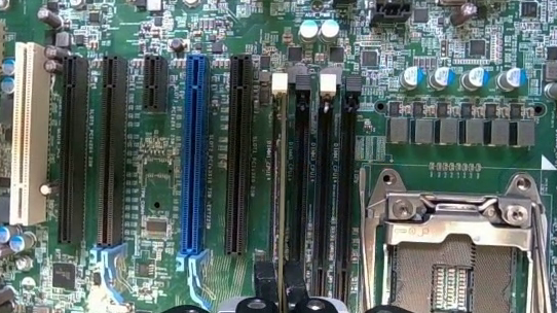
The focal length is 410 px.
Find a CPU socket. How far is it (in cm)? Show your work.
Pixel: (451, 268)
Edges: (363, 263), (546, 268)
Apparent size = sqrt((546 - 363)^2 + (268 - 263)^2) = 183 px
True size: about 7.5 cm
Depth = focal length * true size / apparent size = 410 * 7.5 / 183 = 16.8 cm
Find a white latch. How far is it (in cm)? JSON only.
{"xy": [279, 82], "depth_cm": 16.9}
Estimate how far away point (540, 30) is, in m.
0.173
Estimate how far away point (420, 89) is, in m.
0.178
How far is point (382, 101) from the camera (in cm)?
18.1
